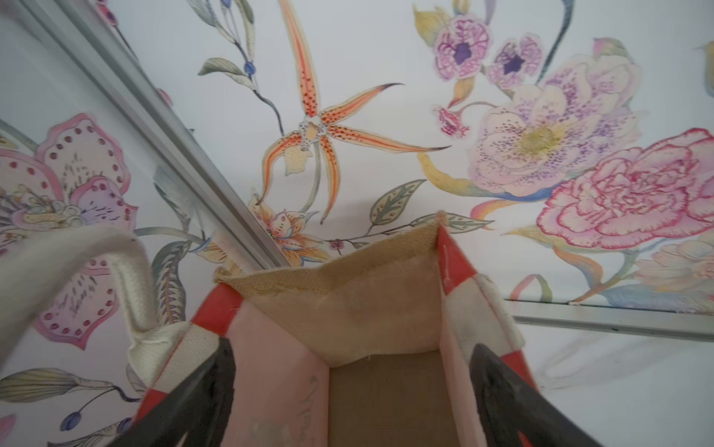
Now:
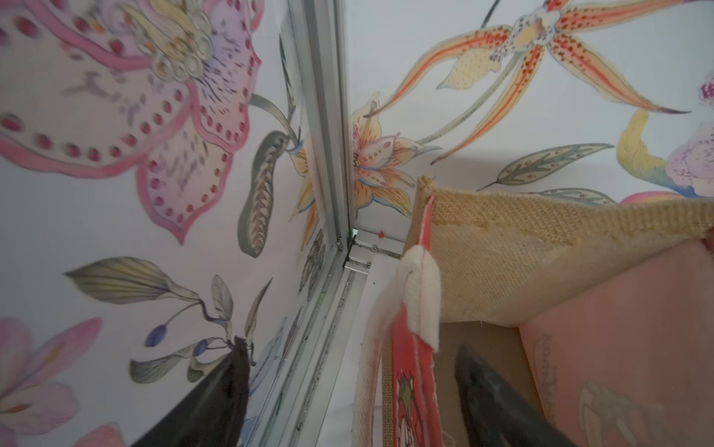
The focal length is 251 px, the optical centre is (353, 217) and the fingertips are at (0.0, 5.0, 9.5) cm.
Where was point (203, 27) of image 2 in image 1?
[73, 212]
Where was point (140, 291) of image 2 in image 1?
[48, 390]
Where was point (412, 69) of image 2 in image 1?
[263, 169]
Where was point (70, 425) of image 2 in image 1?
out of view
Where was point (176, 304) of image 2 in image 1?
[87, 394]
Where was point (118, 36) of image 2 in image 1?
[2, 247]
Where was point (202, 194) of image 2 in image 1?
[98, 310]
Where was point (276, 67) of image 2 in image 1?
[157, 203]
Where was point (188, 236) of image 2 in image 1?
[89, 342]
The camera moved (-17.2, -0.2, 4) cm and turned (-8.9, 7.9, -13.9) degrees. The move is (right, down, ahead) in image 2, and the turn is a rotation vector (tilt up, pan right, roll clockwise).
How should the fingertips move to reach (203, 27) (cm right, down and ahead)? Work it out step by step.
Match in image 1: (73, 212)
Lens distortion: small
Corrected for the turn = (73, 212) rotated by (8.9, -7.9, 13.9) degrees = (-17, 79)
Disparity in x = -17 − 203 = -220 px
Pixels from centre = -17 − 353 = -370 px
Depth = (focal length × move right − pixels from centre × move ahead) / disparity = (251 × (-17.2) − (-370) × 4) / (-220) = (-4317.2 − (-1480)) / (-220) = -2837.2 / (-220) = 12.9 cm
Right of the camera ≈ -7.7 cm
Down from the camera ≈ -9.2 cm
From the fingertips = (right, down, depth) − fingertips = (-7.7, -9.2, 12.9) − (0.0, 5.0, 9.5) = (-7.7, -14.2, 3.4) cm
Is that point where the fingertips would close? no
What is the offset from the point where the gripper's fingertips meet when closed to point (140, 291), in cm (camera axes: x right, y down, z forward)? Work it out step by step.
Match in image 1: (48, 390)
Lens distortion: small
Corrected for the turn = (48, 390) rotated by (8.9, -7.9, 13.9) degrees = (-60, 278)
Disparity in x = -60 − 140 = -200 px
Pixels from centre = -60 − 353 = -413 px
Depth = (focal length × move right − pixels from centre × move ahead) / disparity = (251 × (-17.2) − (-413) × 4) / (-200) = (-4317.2 − (-1652)) / (-200) = -2665.2 / (-200) = 13.3 cm
Right of the camera ≈ -11.4 cm
Down from the camera ≈ 3.7 cm
From the fingertips = (right, down, depth) − fingertips = (-11.4, 3.7, 13.3) − (0.0, 5.0, 9.5) = (-11.4, -1.3, 3.8) cm
Is that point where the fingertips would close? no
